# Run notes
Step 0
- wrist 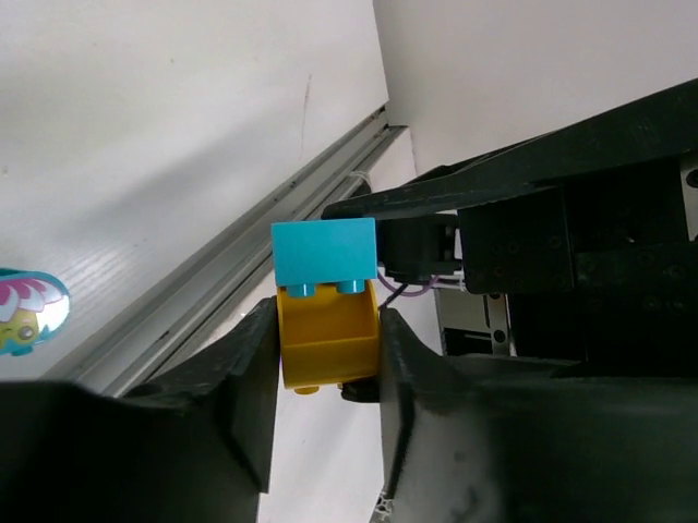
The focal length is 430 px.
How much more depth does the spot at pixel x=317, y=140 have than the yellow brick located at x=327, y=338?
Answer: 14.3 in.
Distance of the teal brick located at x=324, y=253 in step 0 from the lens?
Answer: 5.2 in.
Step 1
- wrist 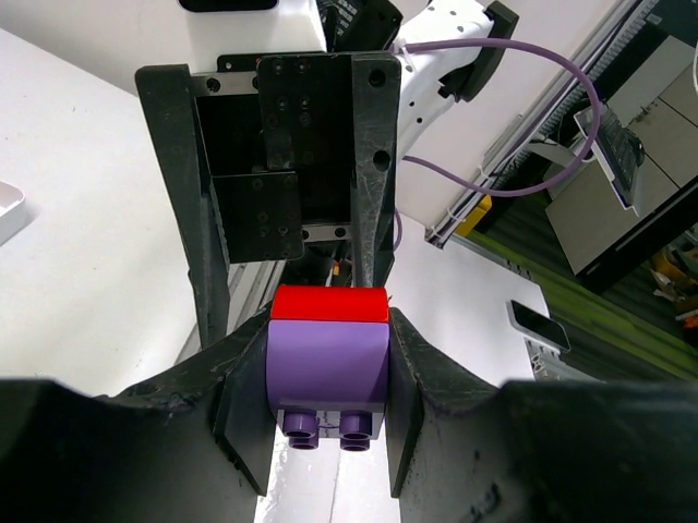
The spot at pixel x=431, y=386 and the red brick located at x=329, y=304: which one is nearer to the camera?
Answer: The spot at pixel x=431, y=386.
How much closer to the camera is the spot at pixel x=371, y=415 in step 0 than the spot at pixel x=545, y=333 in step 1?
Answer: 8.1 in.
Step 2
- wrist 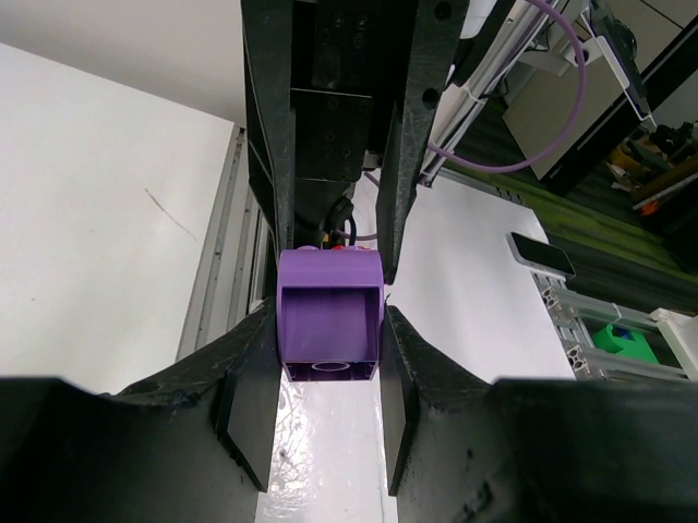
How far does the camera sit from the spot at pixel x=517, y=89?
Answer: 159.4 in.
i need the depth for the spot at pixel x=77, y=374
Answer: 14.7 in.
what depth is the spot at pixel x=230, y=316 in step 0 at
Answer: 15.2 in.
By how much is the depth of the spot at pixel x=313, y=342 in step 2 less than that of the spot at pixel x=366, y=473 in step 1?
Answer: 14.7 in.
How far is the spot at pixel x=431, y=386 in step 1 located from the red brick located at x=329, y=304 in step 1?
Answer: 1.9 in.
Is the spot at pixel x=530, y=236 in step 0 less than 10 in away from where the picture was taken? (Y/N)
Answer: Y.
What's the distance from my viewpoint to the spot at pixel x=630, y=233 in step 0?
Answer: 6.2 in.
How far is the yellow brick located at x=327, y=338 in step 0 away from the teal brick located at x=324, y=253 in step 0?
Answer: 1.1 in.
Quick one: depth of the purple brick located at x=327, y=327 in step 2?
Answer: 5.2 in.
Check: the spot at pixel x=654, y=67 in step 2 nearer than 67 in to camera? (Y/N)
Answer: N.
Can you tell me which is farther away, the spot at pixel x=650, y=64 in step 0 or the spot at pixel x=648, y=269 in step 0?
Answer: The spot at pixel x=650, y=64 in step 0.
